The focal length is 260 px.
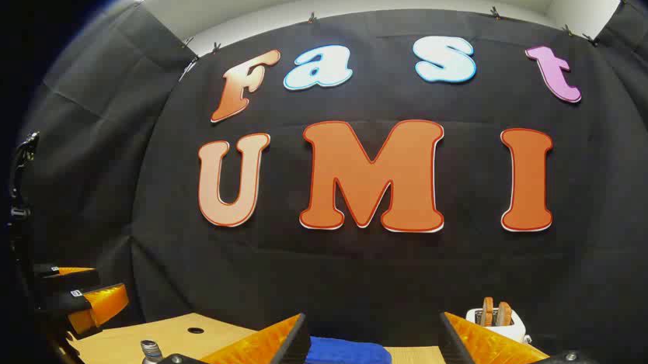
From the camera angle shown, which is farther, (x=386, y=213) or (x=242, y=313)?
(x=242, y=313)

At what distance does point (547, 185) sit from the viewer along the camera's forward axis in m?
0.43

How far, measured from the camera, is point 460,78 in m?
0.59

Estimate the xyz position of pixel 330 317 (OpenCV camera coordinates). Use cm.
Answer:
(0.2, 41.8, 58.8)

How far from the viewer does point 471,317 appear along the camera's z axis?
40.1 cm

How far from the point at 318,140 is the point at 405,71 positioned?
0.35 meters

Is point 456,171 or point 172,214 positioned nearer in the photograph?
point 456,171

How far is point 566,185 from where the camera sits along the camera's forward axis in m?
0.41

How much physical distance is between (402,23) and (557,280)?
1084mm

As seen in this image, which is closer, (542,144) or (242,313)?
(542,144)

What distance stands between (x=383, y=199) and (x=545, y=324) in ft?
2.10

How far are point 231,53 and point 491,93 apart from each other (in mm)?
1083

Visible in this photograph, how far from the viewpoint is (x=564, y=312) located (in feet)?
1.09

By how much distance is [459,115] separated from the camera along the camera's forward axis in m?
0.56

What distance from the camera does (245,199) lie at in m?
0.70

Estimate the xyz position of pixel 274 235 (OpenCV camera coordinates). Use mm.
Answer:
(-141, 164, 664)

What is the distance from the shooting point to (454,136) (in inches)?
21.49
